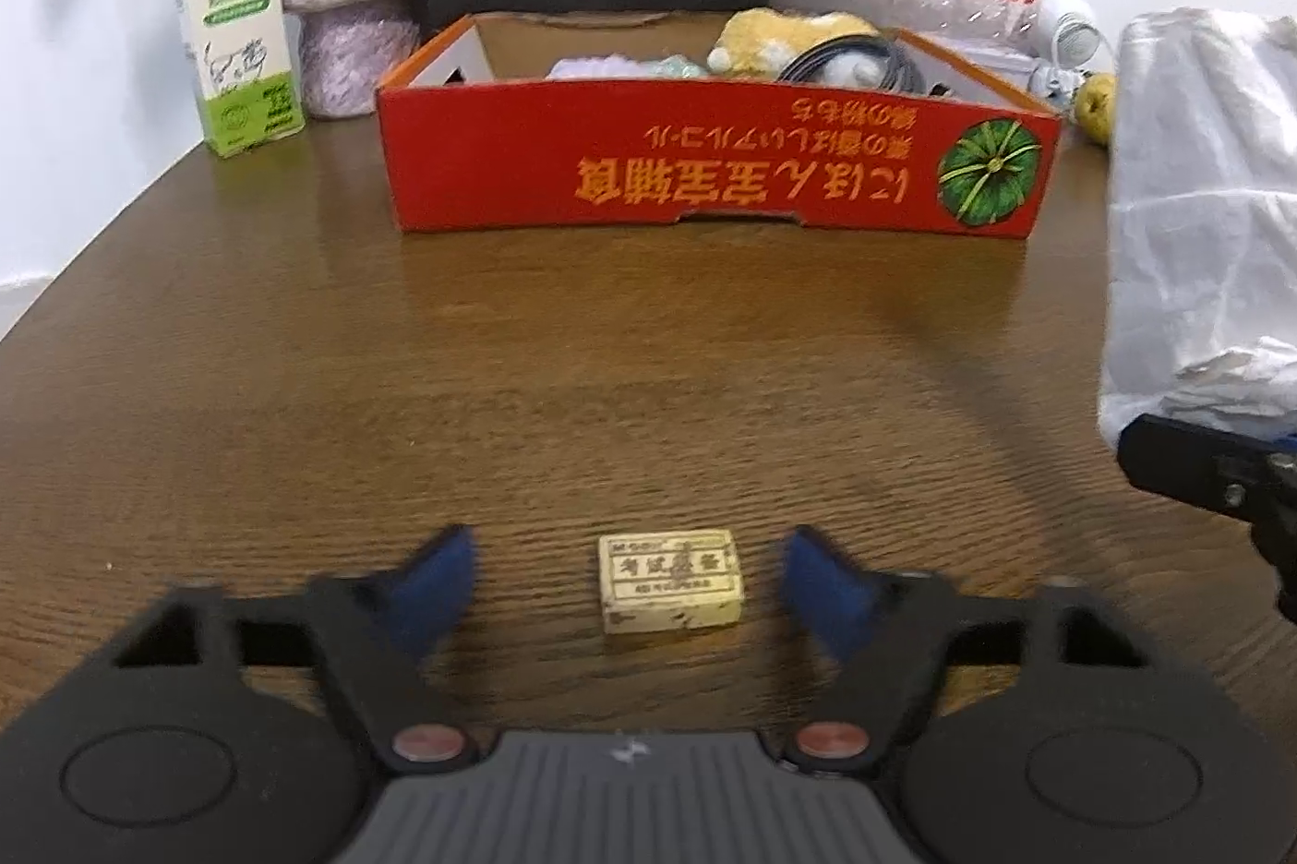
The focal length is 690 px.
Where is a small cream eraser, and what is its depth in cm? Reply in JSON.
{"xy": [671, 581], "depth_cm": 14.6}
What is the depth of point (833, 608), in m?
0.116
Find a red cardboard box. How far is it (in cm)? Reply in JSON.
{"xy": [711, 163], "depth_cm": 28.9}
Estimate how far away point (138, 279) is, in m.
0.284
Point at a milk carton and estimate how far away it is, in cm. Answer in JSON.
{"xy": [235, 6], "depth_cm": 37.6}
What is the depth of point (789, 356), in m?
0.233
